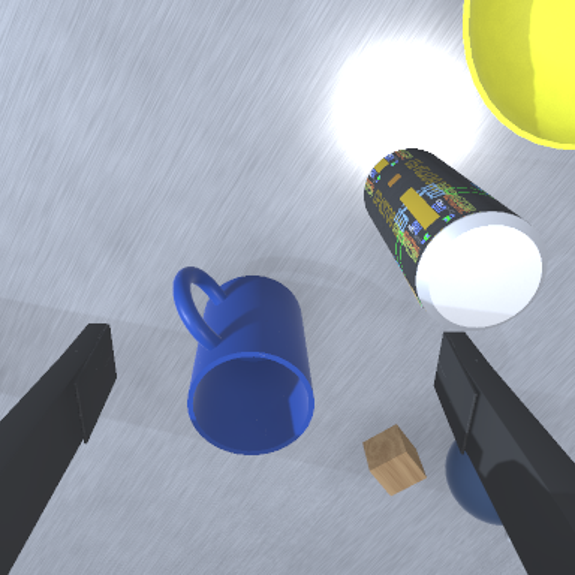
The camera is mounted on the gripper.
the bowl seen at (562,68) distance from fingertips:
0.25m
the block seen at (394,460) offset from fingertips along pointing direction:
0.15m
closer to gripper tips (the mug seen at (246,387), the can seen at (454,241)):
The can
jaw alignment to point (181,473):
Left 0.07m, down 0.23m
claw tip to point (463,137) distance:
0.22m
